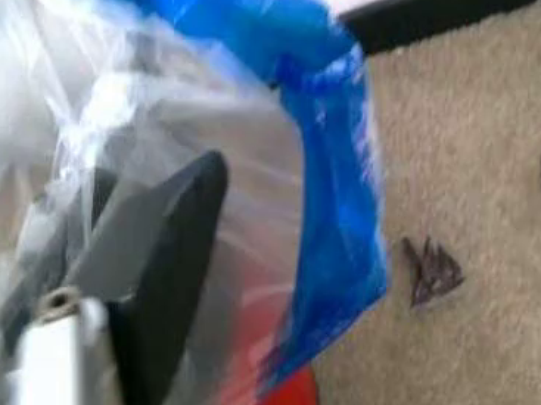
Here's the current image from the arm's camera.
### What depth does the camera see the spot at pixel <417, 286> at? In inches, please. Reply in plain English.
The spot at pixel <417, 286> lies at roughly 15.3 inches from the camera.

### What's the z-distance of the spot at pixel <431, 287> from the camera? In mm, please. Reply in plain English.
The estimated depth of the spot at pixel <431, 287> from the camera is 381 millimetres.

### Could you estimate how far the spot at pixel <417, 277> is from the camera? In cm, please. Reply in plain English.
Seen from the camera, the spot at pixel <417, 277> lies at a depth of 39.1 centimetres.

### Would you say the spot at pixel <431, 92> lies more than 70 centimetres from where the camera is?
No.

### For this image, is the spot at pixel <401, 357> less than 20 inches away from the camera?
Yes.

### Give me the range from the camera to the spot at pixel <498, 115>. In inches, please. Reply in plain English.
Measured from the camera, the spot at pixel <498, 115> is 16.7 inches away.

